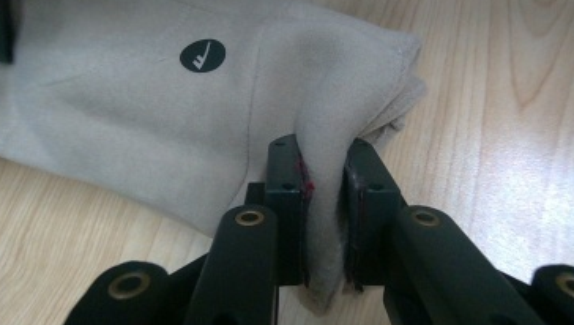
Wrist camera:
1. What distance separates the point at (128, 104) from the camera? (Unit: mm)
Approximately 127 mm
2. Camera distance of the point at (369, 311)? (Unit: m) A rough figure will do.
Approximately 0.11 m
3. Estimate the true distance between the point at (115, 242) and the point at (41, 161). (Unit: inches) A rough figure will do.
Approximately 2 in
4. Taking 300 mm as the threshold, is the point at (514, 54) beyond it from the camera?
Nope
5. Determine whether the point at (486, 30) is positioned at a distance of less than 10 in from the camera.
Yep
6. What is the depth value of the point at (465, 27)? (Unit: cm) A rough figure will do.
Approximately 14 cm
